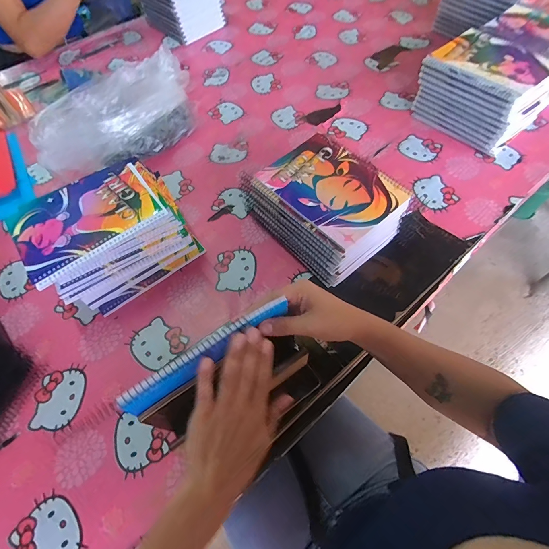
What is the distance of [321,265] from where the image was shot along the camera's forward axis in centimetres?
49.7

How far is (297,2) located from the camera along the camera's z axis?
3.523 ft

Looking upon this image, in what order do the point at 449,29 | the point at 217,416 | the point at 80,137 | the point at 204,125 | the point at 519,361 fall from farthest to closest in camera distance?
the point at 519,361, the point at 449,29, the point at 204,125, the point at 80,137, the point at 217,416

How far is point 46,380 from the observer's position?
0.480 m

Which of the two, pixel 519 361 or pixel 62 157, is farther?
pixel 519 361

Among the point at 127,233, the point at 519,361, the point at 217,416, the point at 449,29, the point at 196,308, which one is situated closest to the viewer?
the point at 217,416

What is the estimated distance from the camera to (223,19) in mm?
1003

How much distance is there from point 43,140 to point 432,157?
2.598 ft

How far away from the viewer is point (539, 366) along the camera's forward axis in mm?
1328

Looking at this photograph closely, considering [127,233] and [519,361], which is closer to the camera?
[127,233]

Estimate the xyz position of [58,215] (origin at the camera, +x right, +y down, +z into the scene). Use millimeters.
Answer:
(-327, -89, 488)

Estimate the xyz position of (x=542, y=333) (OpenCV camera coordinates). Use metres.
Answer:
(1.199, 0.266, 1.444)

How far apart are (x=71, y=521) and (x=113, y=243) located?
0.355 meters

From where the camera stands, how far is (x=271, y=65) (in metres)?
0.883

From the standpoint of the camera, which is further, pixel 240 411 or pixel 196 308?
pixel 196 308

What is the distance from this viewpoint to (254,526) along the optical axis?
51.3 cm

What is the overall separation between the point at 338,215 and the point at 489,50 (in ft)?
1.761

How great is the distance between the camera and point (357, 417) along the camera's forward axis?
0.607 metres

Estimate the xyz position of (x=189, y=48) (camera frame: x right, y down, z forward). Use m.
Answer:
(-0.252, -0.670, 0.958)

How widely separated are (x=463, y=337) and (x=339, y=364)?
1184 mm

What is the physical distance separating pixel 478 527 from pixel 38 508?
48.5cm

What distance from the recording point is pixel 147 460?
16.57 inches

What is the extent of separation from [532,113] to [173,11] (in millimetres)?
944
